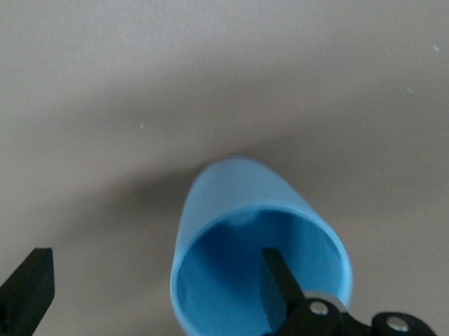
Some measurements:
find the forward offset of the blue cup at pixel 225,287 from the fingertips along the gripper's pointing direction
Use a full sentence.
Projected onto the approach axis, the distance from the fingertips to the blue cup at pixel 225,287 comes to 59 mm.

Where does the blue cup at pixel 225,287 sit laterally compared with the fingertips? Use a full sentence.
Compared with the fingertips, the blue cup at pixel 225,287 sits off to the side by 38 mm to the right.

In the wrist cam, what up/down offset separates the end effector's pointing axis from the blue cup at pixel 225,287? Use a full sentence.
According to the wrist camera, the blue cup at pixel 225,287 sits relative to the claw's center line at 48 mm down.

